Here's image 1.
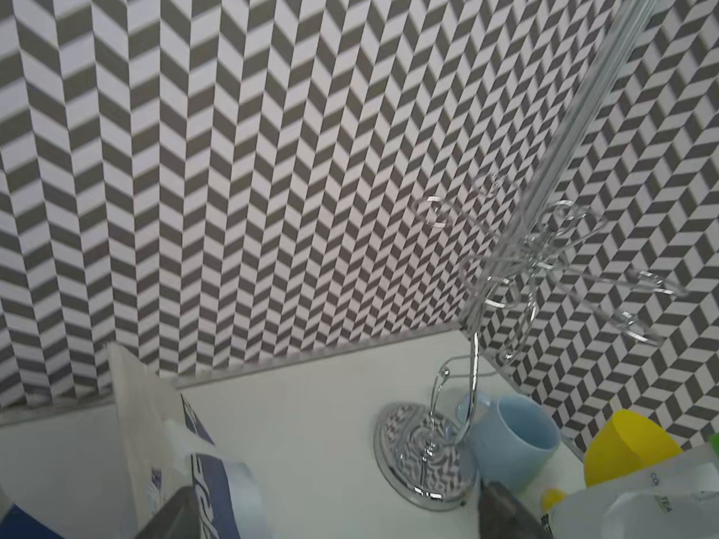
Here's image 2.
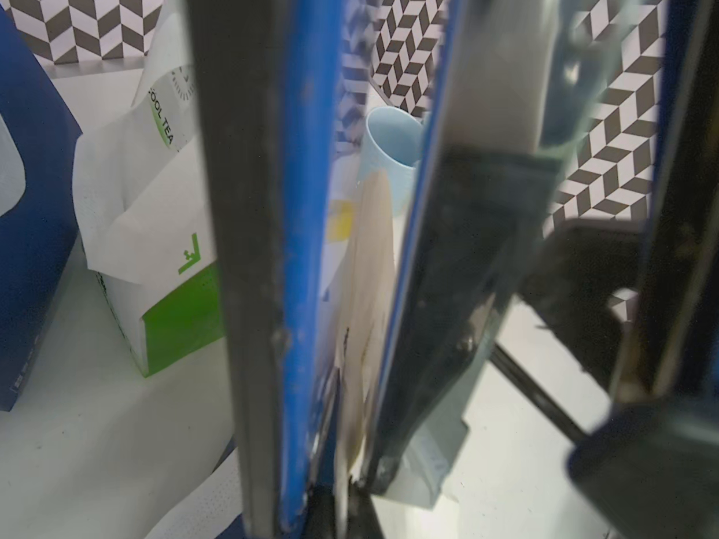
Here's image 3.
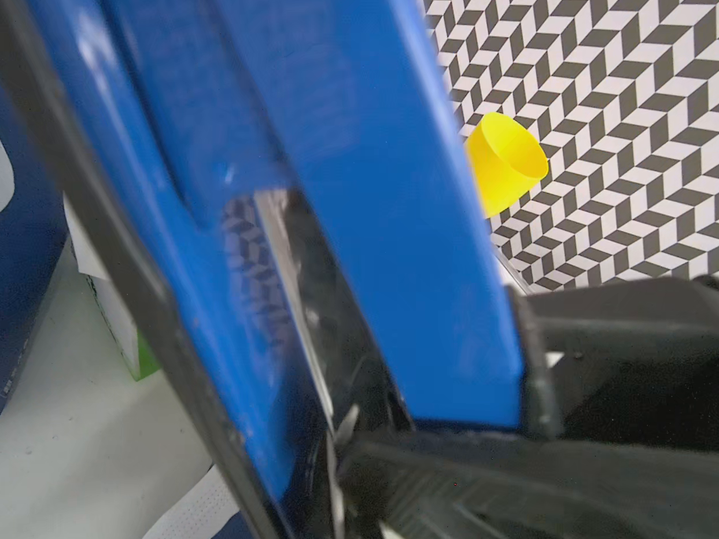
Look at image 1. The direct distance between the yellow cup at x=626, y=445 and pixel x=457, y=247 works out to 35.6 cm.
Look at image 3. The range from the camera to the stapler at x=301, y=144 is 5.2 cm.
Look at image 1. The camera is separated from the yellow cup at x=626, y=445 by 47.3 cm.
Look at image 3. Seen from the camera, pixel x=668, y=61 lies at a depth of 45.0 cm.
